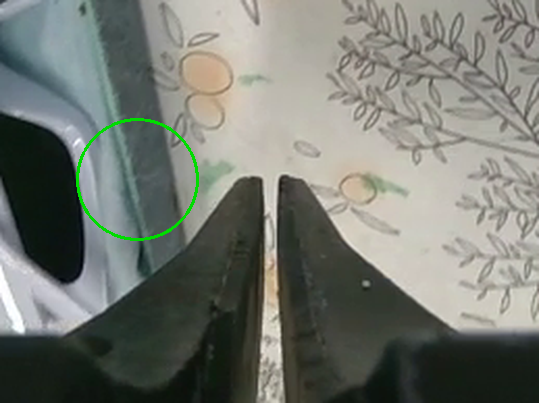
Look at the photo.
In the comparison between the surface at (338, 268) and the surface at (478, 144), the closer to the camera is the surface at (338, 268).
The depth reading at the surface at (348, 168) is 184 mm.
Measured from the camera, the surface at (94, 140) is 200 mm away.
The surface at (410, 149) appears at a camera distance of 175 mm.
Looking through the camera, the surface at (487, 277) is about 187 mm away.
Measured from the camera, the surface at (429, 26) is 157 mm away.
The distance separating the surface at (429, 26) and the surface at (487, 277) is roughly 62 mm.
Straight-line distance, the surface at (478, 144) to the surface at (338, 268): 79 mm.
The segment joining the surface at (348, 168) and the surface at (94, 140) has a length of 63 mm.
